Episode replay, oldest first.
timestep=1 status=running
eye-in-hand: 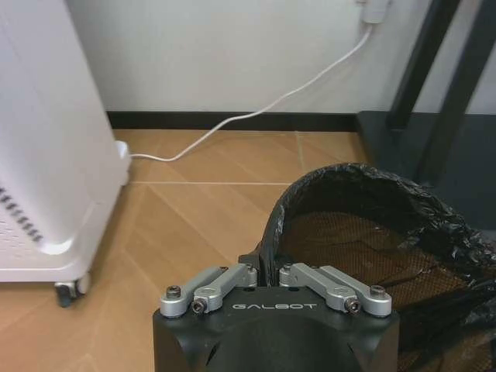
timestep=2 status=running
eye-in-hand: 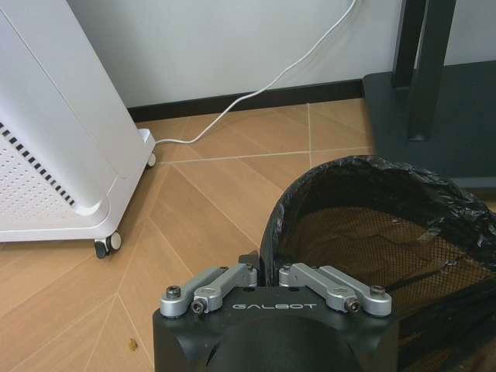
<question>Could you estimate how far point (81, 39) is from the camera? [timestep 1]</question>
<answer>0.76 m</answer>
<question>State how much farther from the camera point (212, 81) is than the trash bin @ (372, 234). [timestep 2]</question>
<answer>0.65 m</answer>
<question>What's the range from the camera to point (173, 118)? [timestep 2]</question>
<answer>1.06 m</answer>
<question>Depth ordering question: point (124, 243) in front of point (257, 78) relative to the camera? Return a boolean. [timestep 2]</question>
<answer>True</answer>
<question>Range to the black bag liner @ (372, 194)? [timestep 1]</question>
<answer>0.28 m</answer>
